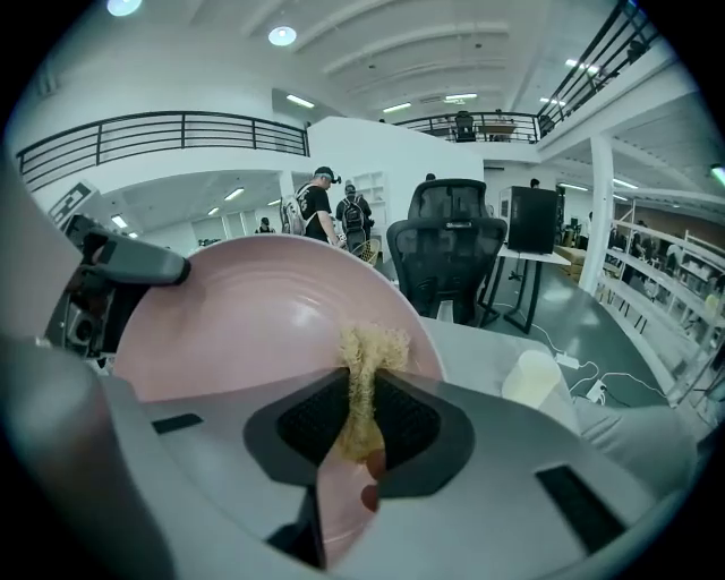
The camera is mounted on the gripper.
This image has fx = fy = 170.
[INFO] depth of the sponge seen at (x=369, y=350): 4.2in.
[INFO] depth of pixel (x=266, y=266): 4.9in.
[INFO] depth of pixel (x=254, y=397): 2.4in.
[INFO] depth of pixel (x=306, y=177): 155.5in.
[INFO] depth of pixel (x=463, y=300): 30.2in.
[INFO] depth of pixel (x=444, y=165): 103.1in.
